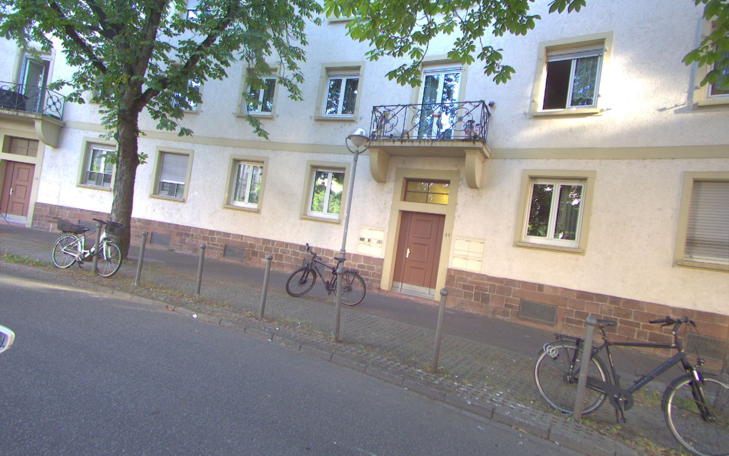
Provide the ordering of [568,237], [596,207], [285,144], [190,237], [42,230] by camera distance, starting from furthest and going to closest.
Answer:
[42,230]
[190,237]
[285,144]
[568,237]
[596,207]

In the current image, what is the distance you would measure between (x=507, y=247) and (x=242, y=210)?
830cm

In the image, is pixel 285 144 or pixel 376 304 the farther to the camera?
pixel 285 144

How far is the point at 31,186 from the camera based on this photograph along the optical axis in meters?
14.2

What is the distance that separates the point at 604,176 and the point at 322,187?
7843 mm

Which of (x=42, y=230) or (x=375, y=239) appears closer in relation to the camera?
(x=375, y=239)

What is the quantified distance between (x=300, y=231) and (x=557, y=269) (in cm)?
723

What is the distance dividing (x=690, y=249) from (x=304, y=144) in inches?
391

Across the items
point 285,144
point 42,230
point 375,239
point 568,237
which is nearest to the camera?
point 568,237

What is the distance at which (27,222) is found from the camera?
45.8 feet

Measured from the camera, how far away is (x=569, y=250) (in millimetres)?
8301

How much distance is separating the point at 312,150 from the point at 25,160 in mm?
11255

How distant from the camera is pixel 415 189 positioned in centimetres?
1147

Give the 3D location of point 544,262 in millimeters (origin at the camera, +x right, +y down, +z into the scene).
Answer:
(4091, 544, 8607)

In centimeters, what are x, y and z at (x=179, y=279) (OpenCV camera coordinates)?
(-425, 90, 853)

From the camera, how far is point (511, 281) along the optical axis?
8868mm

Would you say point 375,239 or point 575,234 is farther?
point 375,239

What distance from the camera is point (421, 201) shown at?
1211 cm

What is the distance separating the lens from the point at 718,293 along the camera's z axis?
6917mm

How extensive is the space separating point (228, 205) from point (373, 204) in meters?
5.20

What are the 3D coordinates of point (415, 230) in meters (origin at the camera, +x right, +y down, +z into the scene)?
(1.40, -0.21, 10.48)

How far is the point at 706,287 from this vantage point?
703 centimetres

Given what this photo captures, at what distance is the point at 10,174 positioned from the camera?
14.2 meters
